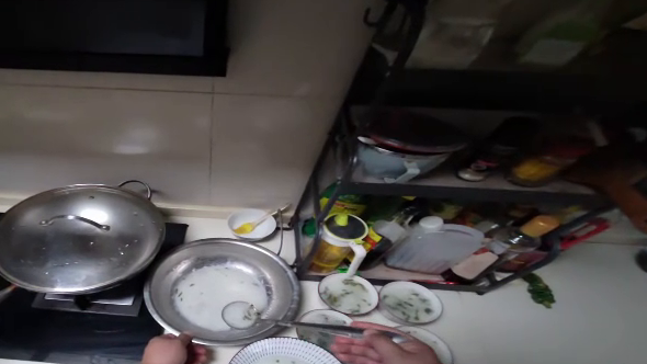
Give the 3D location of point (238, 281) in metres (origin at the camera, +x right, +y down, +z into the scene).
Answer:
(-0.166, 0.269, 0.673)

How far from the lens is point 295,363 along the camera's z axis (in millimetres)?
526

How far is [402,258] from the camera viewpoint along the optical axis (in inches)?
31.12

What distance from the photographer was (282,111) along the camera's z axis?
3.475 feet

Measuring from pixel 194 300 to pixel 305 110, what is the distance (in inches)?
28.53

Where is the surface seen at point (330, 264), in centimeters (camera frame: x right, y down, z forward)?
(2.1, 23.1, 74.5)

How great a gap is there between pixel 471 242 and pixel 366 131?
1.278 feet

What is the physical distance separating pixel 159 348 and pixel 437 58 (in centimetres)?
59.4

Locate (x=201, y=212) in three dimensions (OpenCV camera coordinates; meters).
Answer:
(-0.293, 0.087, 0.807)

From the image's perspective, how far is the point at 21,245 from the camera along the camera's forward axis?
17.61 inches

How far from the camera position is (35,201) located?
0.53 m

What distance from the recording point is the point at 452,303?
79.2 centimetres

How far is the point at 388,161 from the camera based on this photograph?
582mm

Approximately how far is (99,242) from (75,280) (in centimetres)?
10.7

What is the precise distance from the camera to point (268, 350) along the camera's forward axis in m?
0.53

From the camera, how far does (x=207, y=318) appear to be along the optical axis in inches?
22.74
